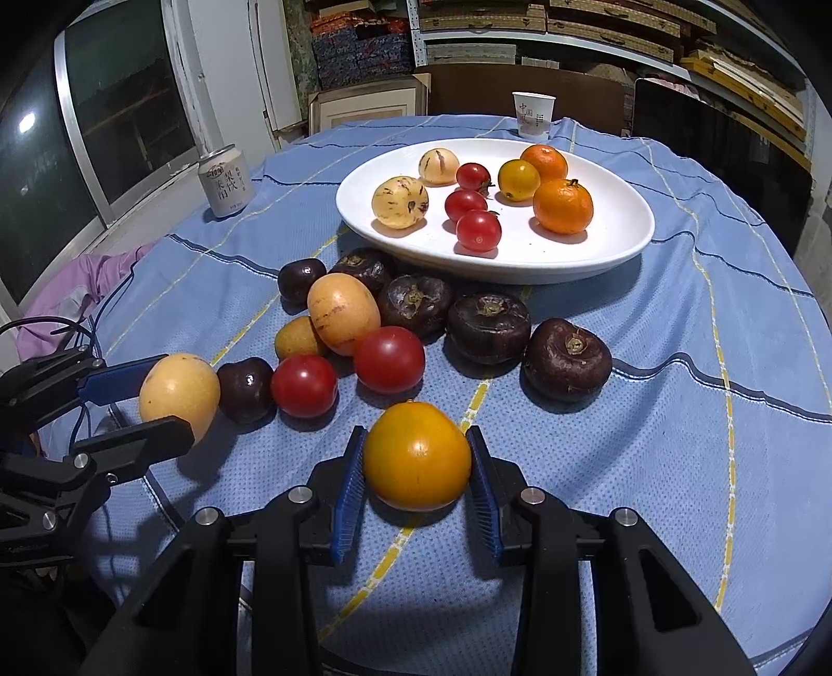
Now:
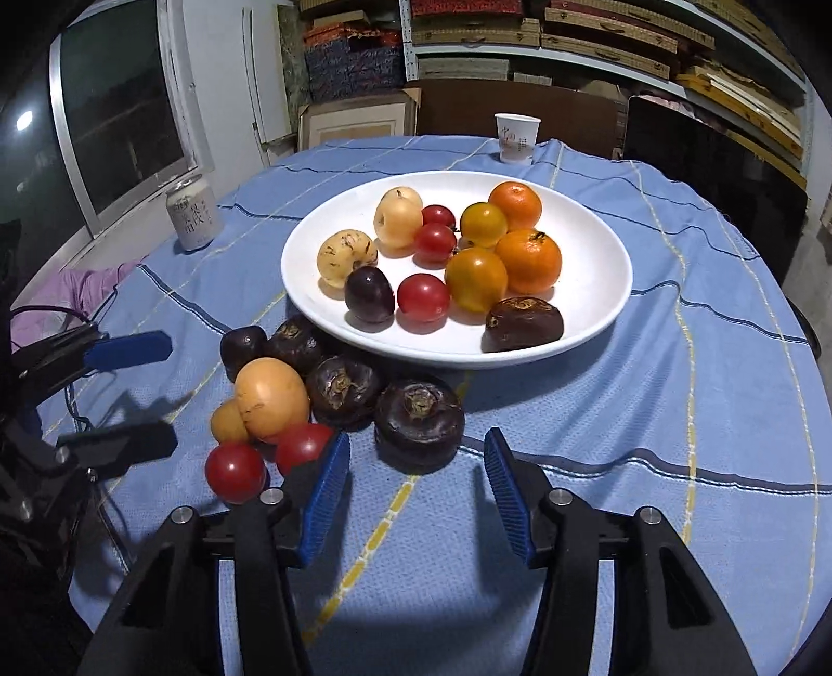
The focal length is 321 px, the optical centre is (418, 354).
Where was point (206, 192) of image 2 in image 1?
[240, 160]
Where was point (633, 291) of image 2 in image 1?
[654, 240]
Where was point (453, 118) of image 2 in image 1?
[464, 102]
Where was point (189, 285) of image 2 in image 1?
[227, 243]
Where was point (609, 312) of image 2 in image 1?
[640, 242]
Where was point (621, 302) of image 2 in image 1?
[649, 236]
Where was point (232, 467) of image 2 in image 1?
[304, 375]
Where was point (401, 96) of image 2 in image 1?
[411, 81]
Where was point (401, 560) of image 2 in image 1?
hidden
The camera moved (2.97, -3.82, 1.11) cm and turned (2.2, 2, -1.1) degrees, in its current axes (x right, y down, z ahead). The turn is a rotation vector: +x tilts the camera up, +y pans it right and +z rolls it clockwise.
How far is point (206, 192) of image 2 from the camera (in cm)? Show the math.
Match in image 1: (240, 160)
Lens distortion: too large to triangulate
Depth ≈ 29.4 cm
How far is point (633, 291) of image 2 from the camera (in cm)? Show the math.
Match in image 1: (654, 240)
Lens distortion: too large to triangulate
Depth ≈ 21.6 cm
